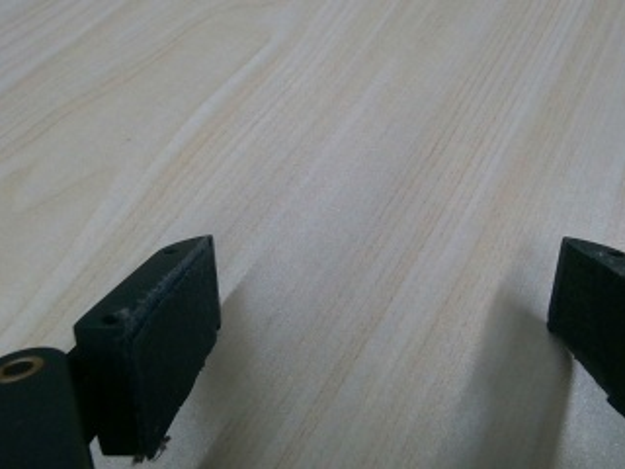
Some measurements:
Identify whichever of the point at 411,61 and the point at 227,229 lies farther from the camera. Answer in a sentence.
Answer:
That's the point at 411,61.
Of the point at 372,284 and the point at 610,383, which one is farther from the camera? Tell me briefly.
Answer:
the point at 372,284
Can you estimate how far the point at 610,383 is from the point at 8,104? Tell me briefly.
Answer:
Estimated: 18.2 centimetres.
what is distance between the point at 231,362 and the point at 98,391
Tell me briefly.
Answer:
Estimated: 3.9 centimetres.
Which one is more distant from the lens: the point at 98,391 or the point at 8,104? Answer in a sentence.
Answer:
The more distant is the point at 8,104.
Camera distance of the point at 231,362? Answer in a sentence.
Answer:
I'd say 10.1 centimetres.
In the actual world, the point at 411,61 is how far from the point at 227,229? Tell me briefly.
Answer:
Looks like 8.6 centimetres.
